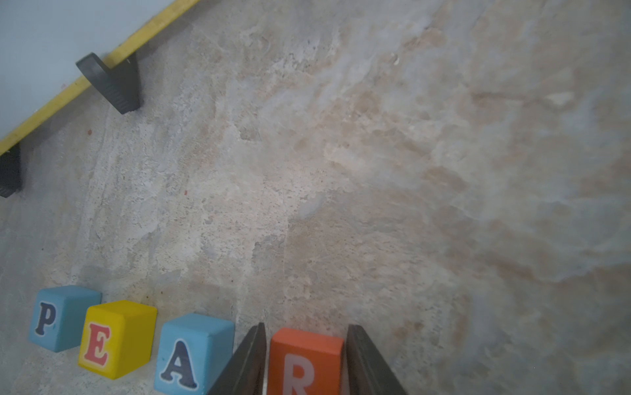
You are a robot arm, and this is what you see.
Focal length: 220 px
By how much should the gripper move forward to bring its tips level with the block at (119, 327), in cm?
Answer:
~1.6 cm
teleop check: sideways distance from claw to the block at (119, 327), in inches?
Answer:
3.9 in left
